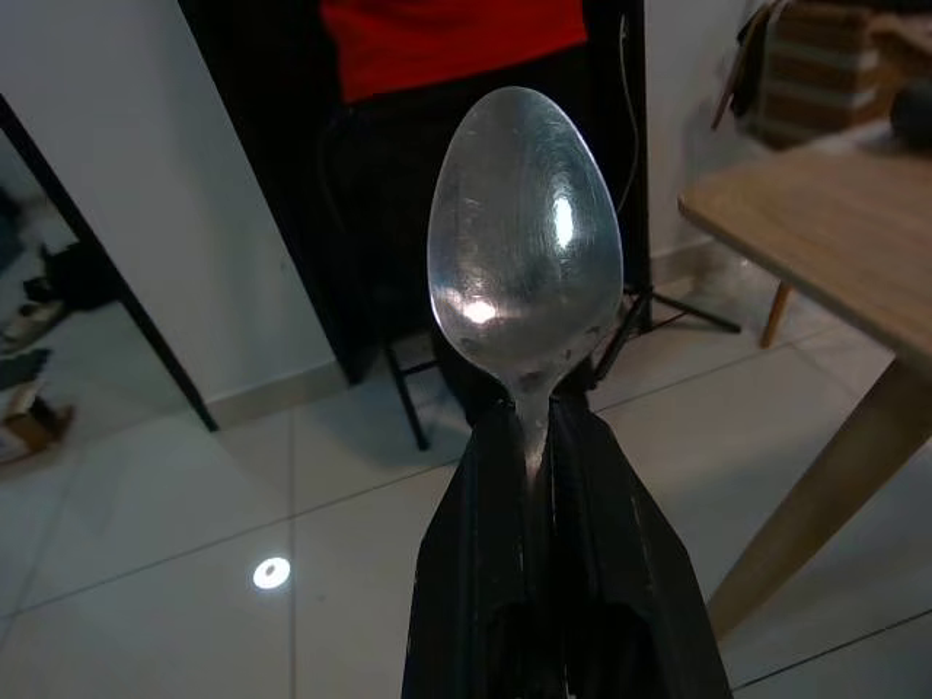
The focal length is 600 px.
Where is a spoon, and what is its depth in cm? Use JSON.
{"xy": [522, 236], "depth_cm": 11.7}
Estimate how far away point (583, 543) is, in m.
0.07
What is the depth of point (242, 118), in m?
1.03
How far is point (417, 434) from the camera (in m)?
1.20
